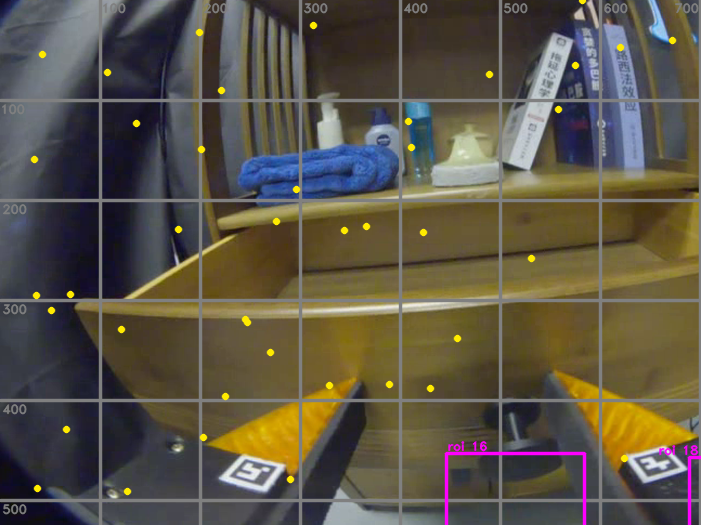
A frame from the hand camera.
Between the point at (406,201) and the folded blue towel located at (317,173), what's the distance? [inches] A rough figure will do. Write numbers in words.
five inches
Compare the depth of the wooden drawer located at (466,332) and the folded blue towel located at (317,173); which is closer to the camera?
the wooden drawer
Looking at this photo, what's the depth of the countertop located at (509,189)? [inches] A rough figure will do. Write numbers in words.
eleven inches
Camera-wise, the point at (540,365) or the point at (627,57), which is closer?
the point at (540,365)
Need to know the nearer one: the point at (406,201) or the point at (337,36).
the point at (406,201)
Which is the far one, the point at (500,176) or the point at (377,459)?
the point at (500,176)
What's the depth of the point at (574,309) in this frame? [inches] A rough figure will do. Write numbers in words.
five inches
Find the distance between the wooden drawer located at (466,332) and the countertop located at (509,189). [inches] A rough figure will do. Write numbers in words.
eight inches
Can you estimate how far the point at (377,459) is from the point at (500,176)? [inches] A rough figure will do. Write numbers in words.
twelve inches
